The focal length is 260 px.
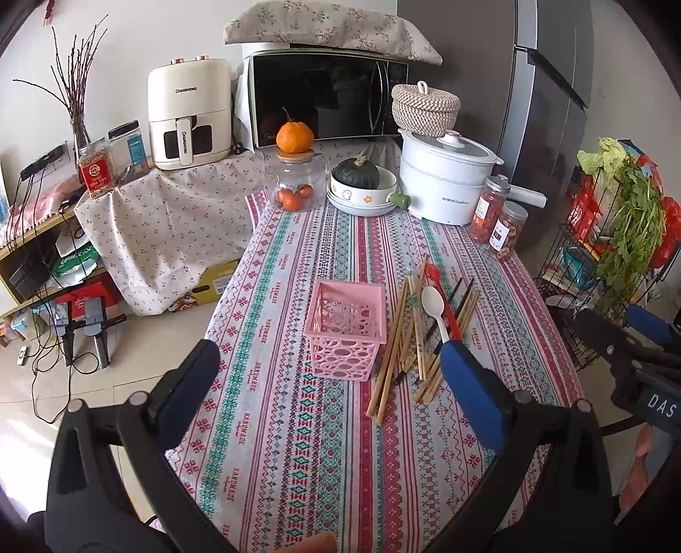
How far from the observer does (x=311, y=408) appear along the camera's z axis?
10.54 inches

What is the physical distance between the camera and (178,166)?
21.87 inches

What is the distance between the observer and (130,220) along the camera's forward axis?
544 mm

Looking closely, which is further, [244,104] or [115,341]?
[115,341]

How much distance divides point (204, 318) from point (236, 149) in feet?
1.656

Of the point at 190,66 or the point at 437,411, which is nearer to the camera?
the point at 437,411

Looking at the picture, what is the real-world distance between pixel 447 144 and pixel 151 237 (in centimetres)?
78.0

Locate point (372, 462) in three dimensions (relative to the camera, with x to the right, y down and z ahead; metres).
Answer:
(0.046, 0.206, 0.217)

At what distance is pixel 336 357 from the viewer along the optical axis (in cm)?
26.2

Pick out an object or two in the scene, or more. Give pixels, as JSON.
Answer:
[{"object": "pink basket", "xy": [347, 328]}, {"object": "glass jar", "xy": [296, 187]}]

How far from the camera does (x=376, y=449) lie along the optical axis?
0.229 meters

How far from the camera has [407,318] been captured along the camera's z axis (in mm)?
370

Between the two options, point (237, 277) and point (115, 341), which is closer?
point (237, 277)

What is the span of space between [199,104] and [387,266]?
569mm

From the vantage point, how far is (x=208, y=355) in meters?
0.093

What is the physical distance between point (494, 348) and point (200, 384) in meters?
0.387

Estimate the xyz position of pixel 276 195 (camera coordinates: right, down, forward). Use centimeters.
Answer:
(-11.9, -16.4, 56.6)

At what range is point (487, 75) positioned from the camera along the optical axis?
49.9 cm
